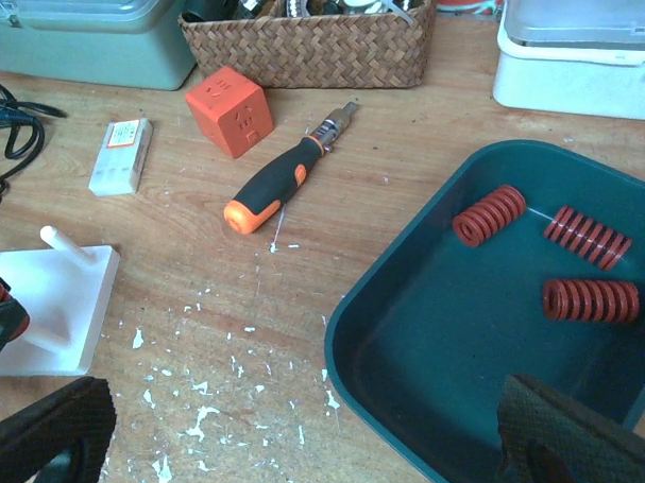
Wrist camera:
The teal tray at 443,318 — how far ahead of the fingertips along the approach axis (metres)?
0.192 m forward.
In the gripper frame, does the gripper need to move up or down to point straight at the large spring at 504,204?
It's down.
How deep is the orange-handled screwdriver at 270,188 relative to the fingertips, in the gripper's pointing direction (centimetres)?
It's 28.6 cm.
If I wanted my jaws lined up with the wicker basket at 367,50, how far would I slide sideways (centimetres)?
Looks like 5.7 cm to the right.
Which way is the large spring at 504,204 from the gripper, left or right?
Confirmed: right.
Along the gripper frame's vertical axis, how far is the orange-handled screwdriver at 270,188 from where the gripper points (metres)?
It's 0.043 m down in the gripper's frame.
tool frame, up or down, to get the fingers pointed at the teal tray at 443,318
You'd move down.
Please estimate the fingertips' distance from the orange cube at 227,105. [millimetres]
356 mm from the fingertips.
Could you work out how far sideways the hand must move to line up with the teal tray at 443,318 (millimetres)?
Should be 105 mm to the right.
